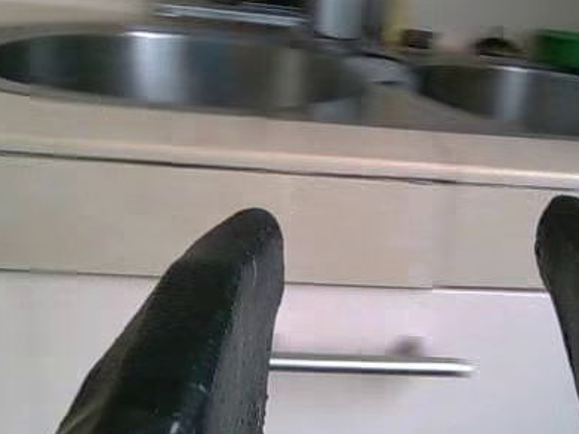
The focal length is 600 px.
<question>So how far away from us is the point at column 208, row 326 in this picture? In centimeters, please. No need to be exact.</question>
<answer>About 7 cm</answer>
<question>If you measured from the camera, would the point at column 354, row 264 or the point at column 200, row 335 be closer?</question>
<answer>The point at column 200, row 335</answer>
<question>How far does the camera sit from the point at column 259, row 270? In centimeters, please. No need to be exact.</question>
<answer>About 9 cm</answer>
